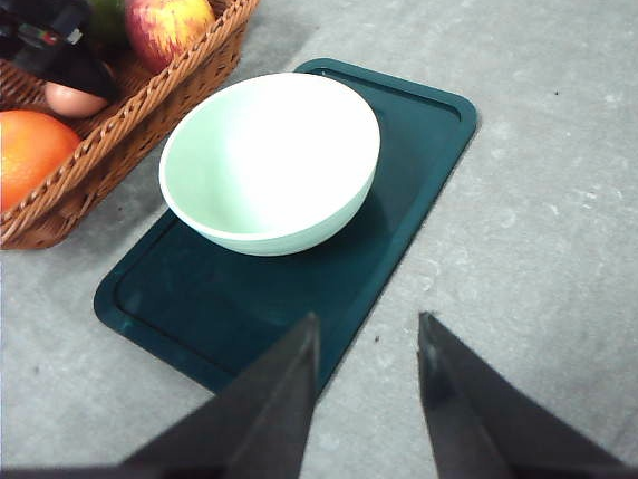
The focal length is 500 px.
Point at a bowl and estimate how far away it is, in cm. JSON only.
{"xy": [266, 166], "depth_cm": 35.8}
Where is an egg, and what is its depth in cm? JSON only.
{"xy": [68, 102], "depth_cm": 39.0}
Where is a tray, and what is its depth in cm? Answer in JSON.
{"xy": [202, 305], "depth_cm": 31.5}
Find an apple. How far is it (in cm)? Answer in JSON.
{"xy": [167, 12], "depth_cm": 37.9}
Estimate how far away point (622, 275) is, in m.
0.303
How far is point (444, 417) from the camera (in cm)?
9.5
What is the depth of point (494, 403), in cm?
8.2
